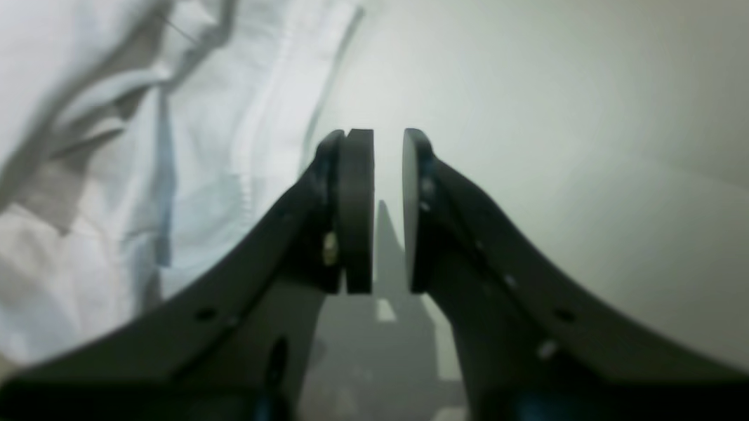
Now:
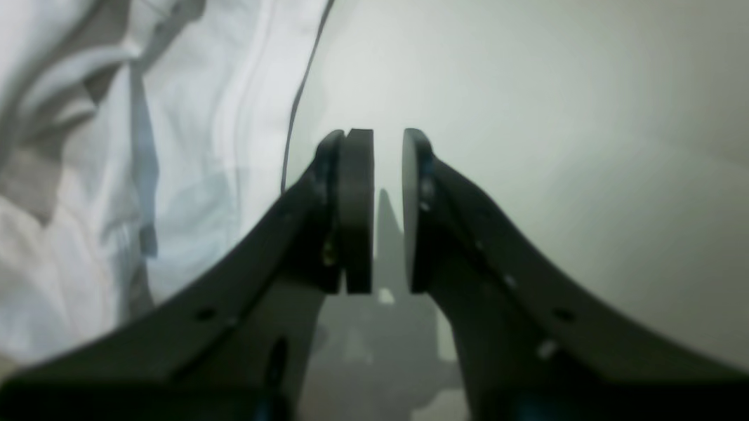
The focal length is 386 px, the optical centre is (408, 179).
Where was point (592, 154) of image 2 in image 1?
[594, 173]
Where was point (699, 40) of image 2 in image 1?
[695, 66]
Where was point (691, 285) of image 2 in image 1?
[693, 302]
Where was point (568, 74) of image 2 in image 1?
[570, 97]
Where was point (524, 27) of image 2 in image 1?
[529, 54]
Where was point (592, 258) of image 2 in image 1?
[596, 274]
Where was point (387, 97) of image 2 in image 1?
[399, 119]
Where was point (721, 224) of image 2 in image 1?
[721, 242]
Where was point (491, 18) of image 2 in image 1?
[497, 46]
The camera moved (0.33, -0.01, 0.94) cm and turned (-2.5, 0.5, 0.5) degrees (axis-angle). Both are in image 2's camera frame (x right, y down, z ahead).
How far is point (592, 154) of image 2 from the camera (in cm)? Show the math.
In image 1: (594, 173)
Lens distortion: small
Corrected for the turn = (594, 173) rotated by (2.5, -0.5, -0.5) degrees = (590, 155)
Parallax in x = 590 - 592 = -2 px, too small to triangulate
Depth by eye ≈ 19.6 cm
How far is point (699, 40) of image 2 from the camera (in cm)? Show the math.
In image 1: (695, 66)
Lens distortion: small
Corrected for the turn = (695, 66) rotated by (2.5, -0.5, -0.5) degrees = (693, 46)
Parallax in x = 693 - 699 = -6 px, too small to triangulate
Depth by eye ≈ 20.3 cm
